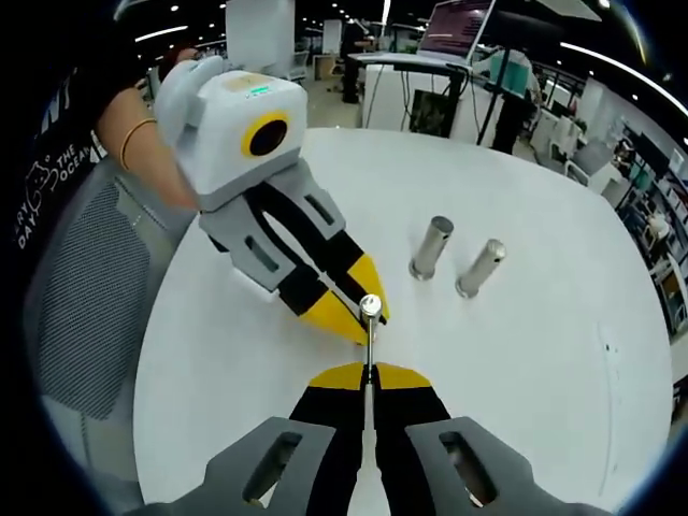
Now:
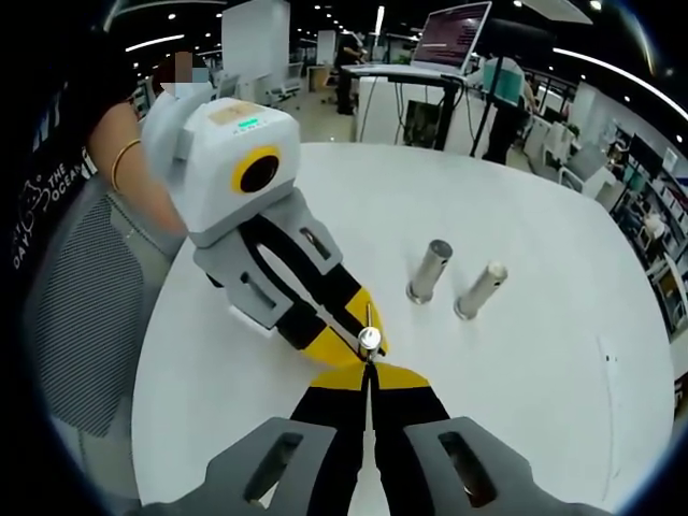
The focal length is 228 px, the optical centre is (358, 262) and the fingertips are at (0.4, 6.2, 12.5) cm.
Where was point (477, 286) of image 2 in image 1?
[478, 264]
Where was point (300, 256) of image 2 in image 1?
[304, 221]
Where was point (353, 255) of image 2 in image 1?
[357, 231]
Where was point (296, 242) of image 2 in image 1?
[301, 208]
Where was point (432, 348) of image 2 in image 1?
[433, 324]
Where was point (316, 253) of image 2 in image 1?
[320, 219]
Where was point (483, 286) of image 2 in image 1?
[484, 264]
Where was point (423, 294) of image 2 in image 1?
[425, 270]
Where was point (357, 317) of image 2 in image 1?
[359, 282]
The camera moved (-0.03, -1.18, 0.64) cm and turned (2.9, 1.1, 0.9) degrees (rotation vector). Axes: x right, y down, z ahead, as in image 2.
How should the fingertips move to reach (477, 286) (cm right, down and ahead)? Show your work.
Same point in image 1: (478, 264)
Lens distortion: too large to triangulate
Estimated depth ≈ 17.0 cm
Right of the camera ≈ 9.9 cm
Down from the camera ≈ 2.0 cm
From the fingertips = (right, down, depth) - fingertips = (9.9, 2.0, 17.0) - (0.4, 6.2, 12.5) = (9.5, -4.2, 4.5) cm
Would the fingertips close on that exact spot? no
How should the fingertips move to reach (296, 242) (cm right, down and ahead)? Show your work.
Same point in image 1: (301, 208)
Lens distortion: too large to triangulate
Estimated depth ≈ 14.0 cm
Right of the camera = (x - centre x) · depth / focal length = (296 - 358) · 14.0 / 228 = -3.8 cm
Down from the camera = (y - centre y) · depth / focal length = (242 - 262) · 14.0 / 228 = -1.2 cm
From the fingertips = (right, down, depth) - fingertips = (-3.8, -1.2, 14.0) - (0.4, 6.2, 12.5) = (-4.2, -7.4, 1.5) cm
Would the fingertips close on that exact spot? no
